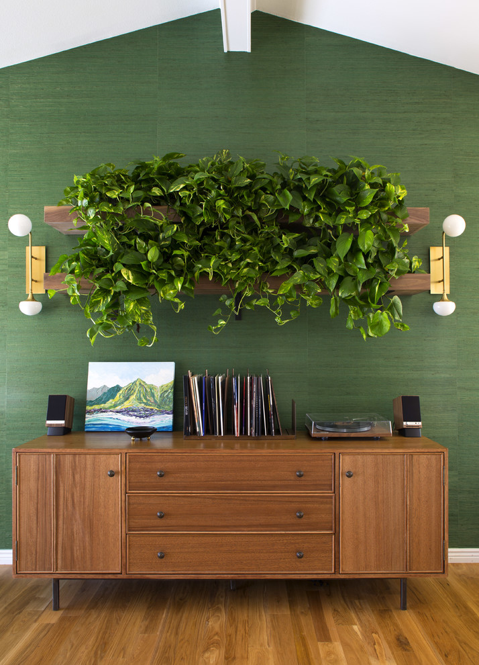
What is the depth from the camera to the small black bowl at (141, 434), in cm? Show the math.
Opposite edges: (125, 431), (157, 430)
True size across the view: about 15.3 cm
Size in pixels = sqrt((157 - 125)^2 + (431 - 430)^2) = 32 px
Focal length: about 470 px
Depth = focal length * true size / size in pixels = 470 * 15.3 / 32 = 224.7 cm
